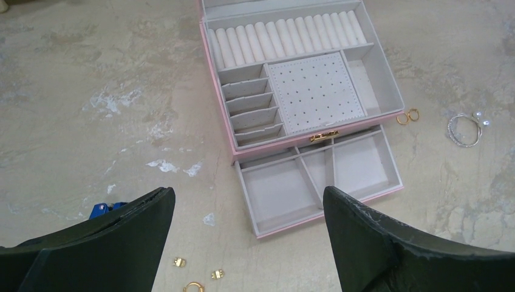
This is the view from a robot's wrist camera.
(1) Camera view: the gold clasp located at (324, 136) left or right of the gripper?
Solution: right
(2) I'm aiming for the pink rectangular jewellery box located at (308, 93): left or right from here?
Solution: right
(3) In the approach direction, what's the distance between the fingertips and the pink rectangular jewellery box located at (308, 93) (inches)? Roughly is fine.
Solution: 7 inches
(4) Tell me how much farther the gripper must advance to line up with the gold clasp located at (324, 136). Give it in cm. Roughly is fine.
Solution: 15 centimeters
